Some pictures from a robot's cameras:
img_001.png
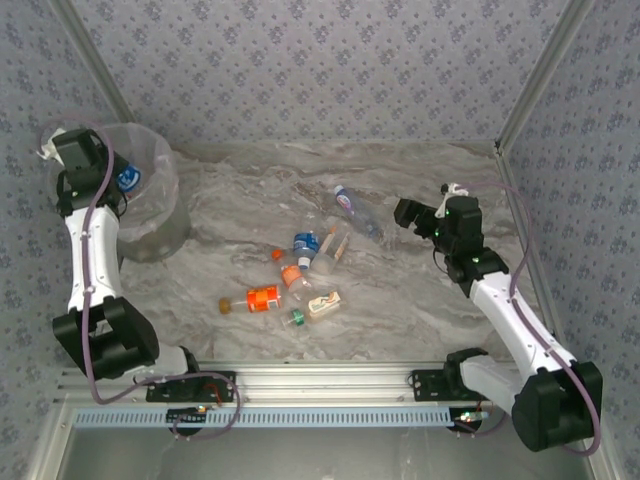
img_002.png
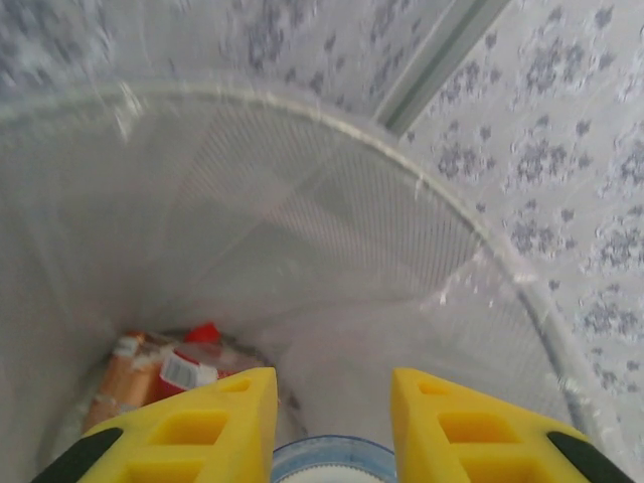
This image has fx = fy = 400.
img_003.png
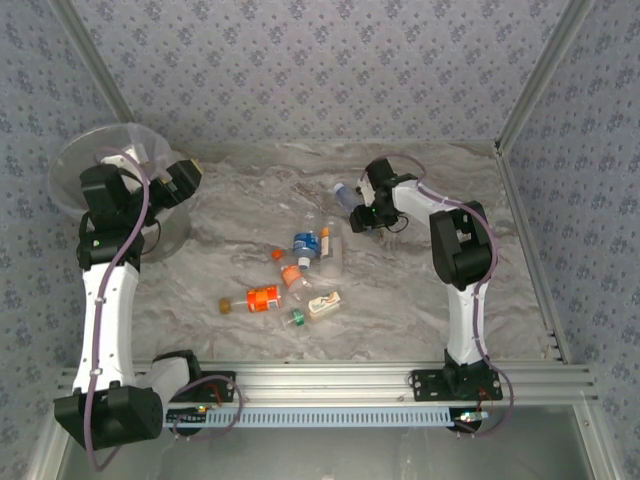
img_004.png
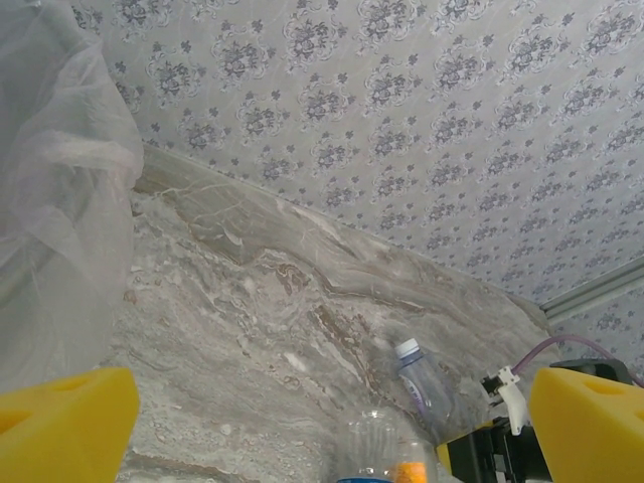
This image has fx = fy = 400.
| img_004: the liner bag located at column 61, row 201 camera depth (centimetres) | 13 |
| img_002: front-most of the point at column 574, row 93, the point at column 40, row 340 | point at column 40, row 340 |
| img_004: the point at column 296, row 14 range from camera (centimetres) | 43 |
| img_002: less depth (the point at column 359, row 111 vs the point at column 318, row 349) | point at column 318, row 349 |
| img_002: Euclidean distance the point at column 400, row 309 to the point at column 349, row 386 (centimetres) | 10 |
